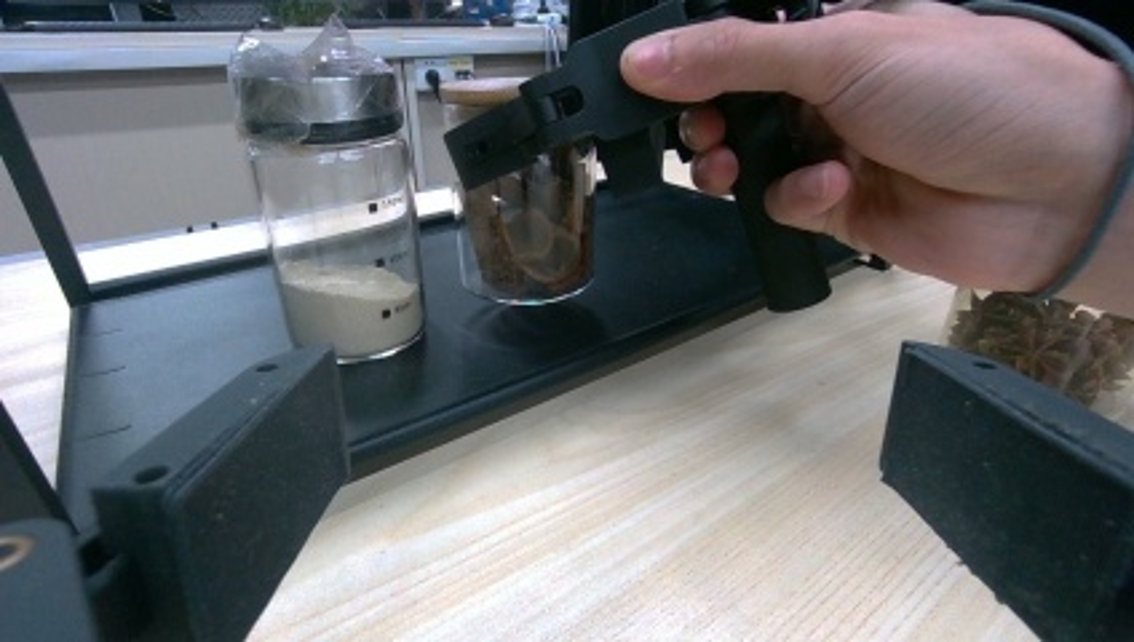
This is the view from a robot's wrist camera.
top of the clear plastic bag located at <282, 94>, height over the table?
127mm
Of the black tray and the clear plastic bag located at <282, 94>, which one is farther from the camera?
the black tray
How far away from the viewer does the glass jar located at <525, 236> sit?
245mm
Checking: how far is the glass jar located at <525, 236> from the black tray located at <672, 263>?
114mm
